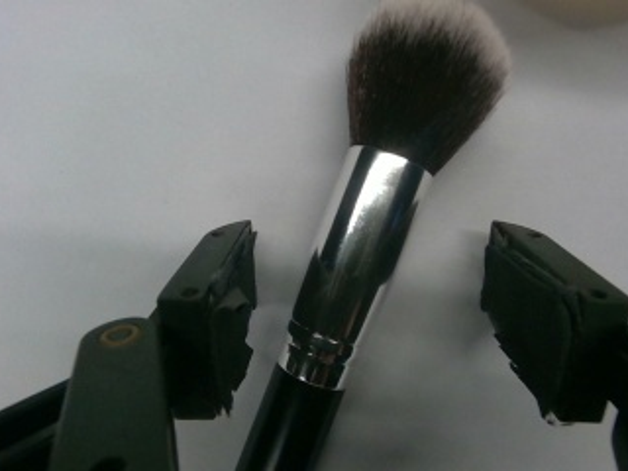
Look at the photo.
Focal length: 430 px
(1) How far off is the makeup brush at x=360, y=269 from whoever took this picture, in millimeters? Format: JSON
Solution: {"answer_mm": 89}
(2) What's the z-distance of the surface at x=73, y=199 from the camera, in millimeters? Format: JSON
Solution: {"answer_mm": 112}
(3) Checking: how far is the surface at x=169, y=154 from my camera right now, in millimeters? Format: JSON
Solution: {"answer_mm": 111}
(4) Could you estimate how far the surface at x=277, y=26 is from the camera, in millimeters? Format: JSON
Solution: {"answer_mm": 111}
(5) For this image, determine the depth of the surface at x=383, y=142. (Unit: millimeters) Format: JSON
Solution: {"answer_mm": 89}
(6) Where along the depth axis is the surface at x=328, y=130, counting from the camera, in millimeters? Format: JSON
Solution: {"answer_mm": 109}
(7) Which is farther out, the surface at x=118, y=275 or the surface at x=487, y=42? Format: JSON
Solution: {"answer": "surface at x=118, y=275"}
